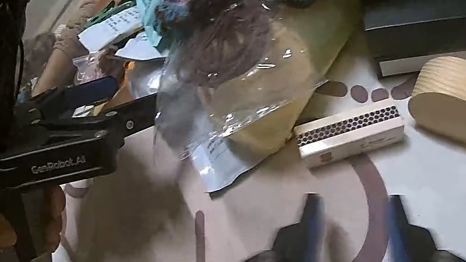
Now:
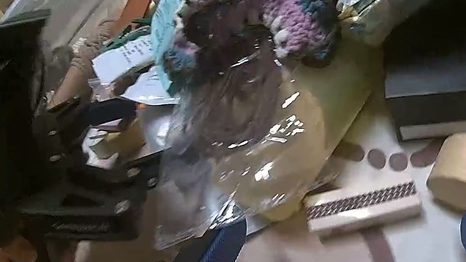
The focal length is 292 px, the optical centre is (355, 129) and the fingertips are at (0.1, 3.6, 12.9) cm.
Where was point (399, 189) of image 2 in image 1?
[383, 112]
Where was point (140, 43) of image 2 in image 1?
[125, 14]
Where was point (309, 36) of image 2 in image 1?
out of view
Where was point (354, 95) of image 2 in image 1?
[335, 35]
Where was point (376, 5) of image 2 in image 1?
out of view
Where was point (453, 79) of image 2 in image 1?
[427, 14]
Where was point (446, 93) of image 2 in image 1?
[422, 24]
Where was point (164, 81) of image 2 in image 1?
[154, 38]
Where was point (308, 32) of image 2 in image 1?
out of view
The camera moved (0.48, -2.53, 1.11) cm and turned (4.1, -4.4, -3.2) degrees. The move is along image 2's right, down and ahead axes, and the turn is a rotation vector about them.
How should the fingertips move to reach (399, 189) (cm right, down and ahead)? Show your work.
In image 1: (383, 112)
Lens distortion: small
With the camera's turn undone = (383, 112) rotated by (-4.1, 4.4, 3.2) degrees = (406, 135)
Disparity in y = 135 − 189 = -54 px
Pixels from centre = 135 − 129 = 6 px
Depth = (focal length × move down − pixels from centre × move ahead) / disparity = (292 × (-2.53) − 6 × 1.11) / (-54) = (-738.76 − 6.66) / (-54) = -745.42 / (-54) = 13.8 cm
Right of the camera = (x − centre x) × depth / focal length = (399 − 355) × 13.8 / 292 = 2.1 cm
Down from the camera = (y − centre y) × depth / focal length = (189 − 129) × 13.8 / 292 = 2.8 cm
Offset = (right, down, depth) − fingertips = (2.1, 2.8, 13.8) − (0.1, 3.6, 12.9) = (2.0, -0.8, 0.9) cm
Between the fingers? maybe
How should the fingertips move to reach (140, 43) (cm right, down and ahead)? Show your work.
In image 1: (125, 14)
Lens distortion: too large to triangulate
Estimated depth ≈ 20.6 cm
Right of the camera ≈ -19.8 cm
Down from the camera ≈ -7.9 cm
Offset = (right, down, depth) − fingertips = (-19.8, -7.9, 20.6) − (0.1, 3.6, 12.9) = (-19.9, -11.5, 7.7) cm
Between the fingers? no
